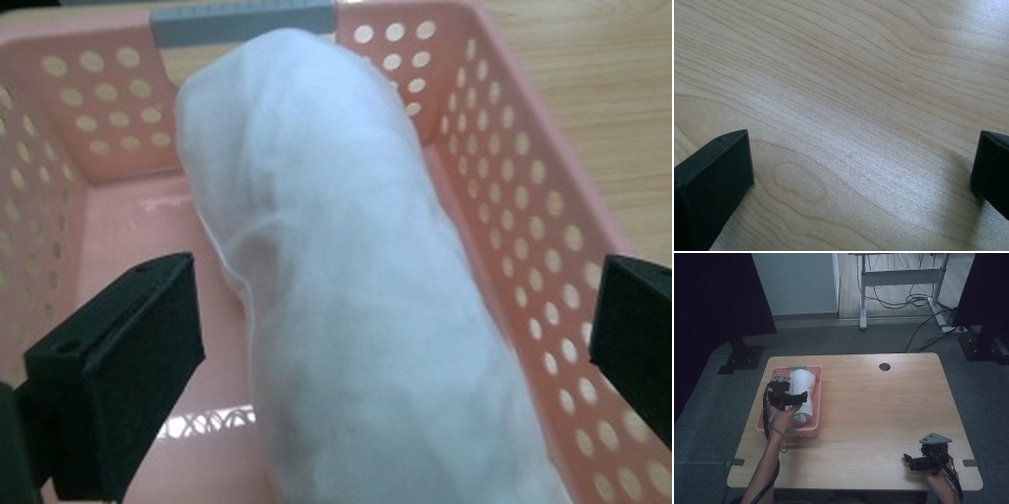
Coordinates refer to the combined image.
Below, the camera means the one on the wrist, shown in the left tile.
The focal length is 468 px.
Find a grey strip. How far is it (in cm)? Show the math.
Pixel: (243, 20)
Opposite edges: (154, 29), (336, 11)
Apparent size = sqrt((336 - 154)**2 + (29 - 11)**2) = 183 px
Actual size ~ 7.8 cm
Distance = focal length * actual size / apparent size = 468 * 7.8 / 183 = 19.9 cm
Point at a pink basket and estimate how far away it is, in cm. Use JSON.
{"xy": [533, 204], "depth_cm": 18.3}
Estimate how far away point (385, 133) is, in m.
0.16
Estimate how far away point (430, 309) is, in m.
0.13
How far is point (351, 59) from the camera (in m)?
0.19
